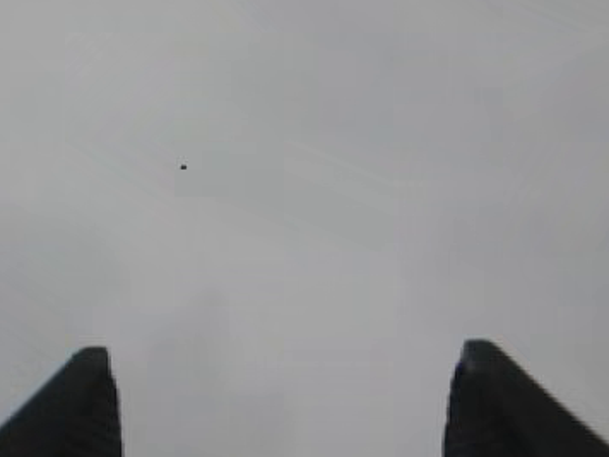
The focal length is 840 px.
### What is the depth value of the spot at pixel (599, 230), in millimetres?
303 mm

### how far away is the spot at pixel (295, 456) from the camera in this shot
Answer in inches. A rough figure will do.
13 in

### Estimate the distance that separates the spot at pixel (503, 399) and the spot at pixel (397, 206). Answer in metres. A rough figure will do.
0.20 m

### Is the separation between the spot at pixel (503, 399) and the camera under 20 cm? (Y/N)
Y

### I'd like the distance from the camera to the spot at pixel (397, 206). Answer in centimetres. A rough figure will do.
30 cm

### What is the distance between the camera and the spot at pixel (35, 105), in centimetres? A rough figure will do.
28 cm

